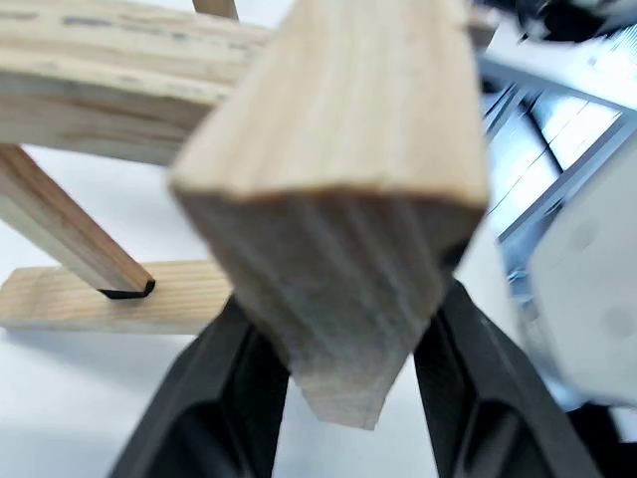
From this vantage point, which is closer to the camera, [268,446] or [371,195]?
[371,195]

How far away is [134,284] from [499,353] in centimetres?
15.1

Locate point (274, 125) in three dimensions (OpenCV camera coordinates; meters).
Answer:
(-0.008, -0.019, 0.044)

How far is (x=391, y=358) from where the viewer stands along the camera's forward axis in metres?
0.07

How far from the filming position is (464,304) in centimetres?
6.6

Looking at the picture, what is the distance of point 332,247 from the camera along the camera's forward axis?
0.151 feet

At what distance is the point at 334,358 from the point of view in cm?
6.8

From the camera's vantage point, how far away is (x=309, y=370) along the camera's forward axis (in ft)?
0.24

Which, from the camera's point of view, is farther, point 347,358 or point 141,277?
point 141,277

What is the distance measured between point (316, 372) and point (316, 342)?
15 mm

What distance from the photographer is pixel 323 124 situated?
44 millimetres

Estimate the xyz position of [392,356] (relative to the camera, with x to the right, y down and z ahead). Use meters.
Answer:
(0.014, 0.022, 0.065)

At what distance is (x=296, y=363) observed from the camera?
0.07 metres

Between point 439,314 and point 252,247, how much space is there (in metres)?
0.04

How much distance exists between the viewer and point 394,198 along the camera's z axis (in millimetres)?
38

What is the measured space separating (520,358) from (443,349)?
0.01 metres

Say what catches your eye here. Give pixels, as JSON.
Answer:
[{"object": "crossbar", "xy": [111, 292]}]

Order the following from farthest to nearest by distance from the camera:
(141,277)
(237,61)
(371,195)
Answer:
(141,277)
(237,61)
(371,195)
